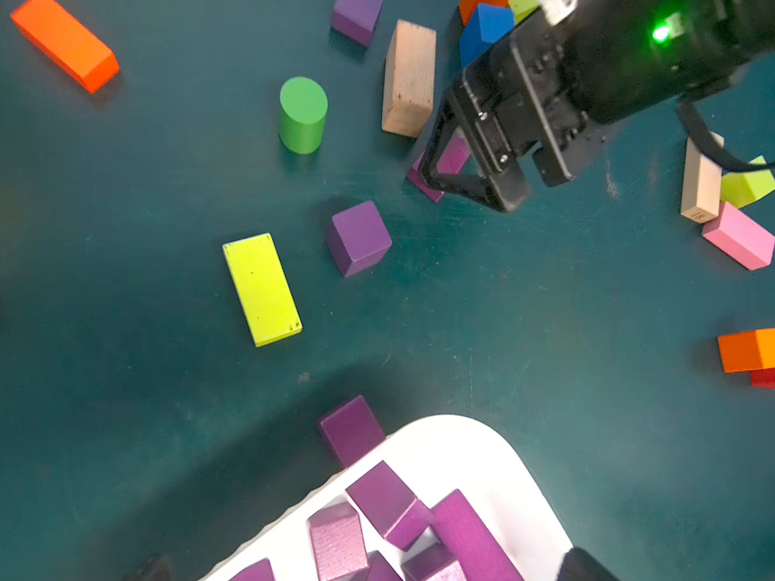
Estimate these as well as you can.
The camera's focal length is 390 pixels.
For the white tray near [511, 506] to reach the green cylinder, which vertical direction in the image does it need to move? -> up
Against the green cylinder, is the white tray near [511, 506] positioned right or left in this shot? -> right
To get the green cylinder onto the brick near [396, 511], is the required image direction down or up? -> down
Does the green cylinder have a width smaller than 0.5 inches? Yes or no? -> No
